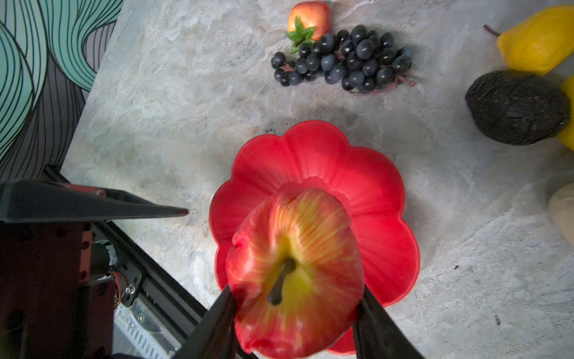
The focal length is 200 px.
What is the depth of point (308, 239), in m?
0.075
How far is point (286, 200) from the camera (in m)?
0.082
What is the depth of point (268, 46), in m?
0.330
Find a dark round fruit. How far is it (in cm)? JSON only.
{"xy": [314, 59], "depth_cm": 25.0}
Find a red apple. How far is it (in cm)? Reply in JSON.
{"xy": [294, 264], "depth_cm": 7.6}
